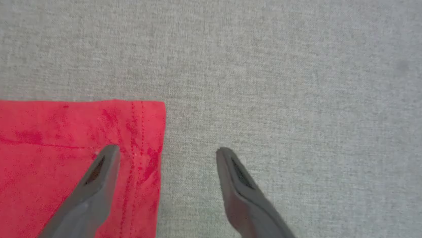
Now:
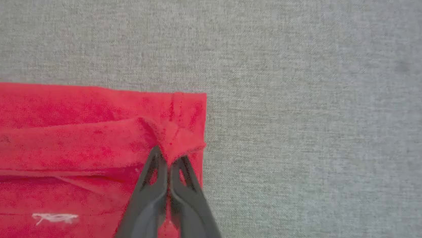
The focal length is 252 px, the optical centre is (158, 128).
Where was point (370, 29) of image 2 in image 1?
[318, 212]
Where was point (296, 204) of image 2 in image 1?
out of view
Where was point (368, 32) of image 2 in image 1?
[316, 216]
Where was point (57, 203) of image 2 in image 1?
out of view
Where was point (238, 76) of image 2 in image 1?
out of view
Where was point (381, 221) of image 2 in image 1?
out of view
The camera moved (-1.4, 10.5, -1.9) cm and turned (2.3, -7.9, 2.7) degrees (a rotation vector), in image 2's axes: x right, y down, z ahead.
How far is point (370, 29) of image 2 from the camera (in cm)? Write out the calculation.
Match in image 1: (318, 212)
Lens distortion: too large to triangulate
Depth: about 14.2 cm
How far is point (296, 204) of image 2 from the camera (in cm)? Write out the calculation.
Match in image 1: out of view, so can't triangulate
Depth: about 13.2 cm
